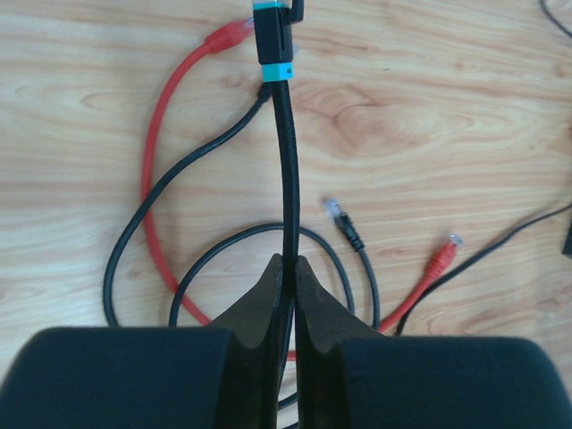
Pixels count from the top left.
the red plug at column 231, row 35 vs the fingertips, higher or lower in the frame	Higher
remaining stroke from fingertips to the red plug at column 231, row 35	6.0 inches
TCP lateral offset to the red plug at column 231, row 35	Left: 1.5 inches
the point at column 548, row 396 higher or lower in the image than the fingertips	Lower
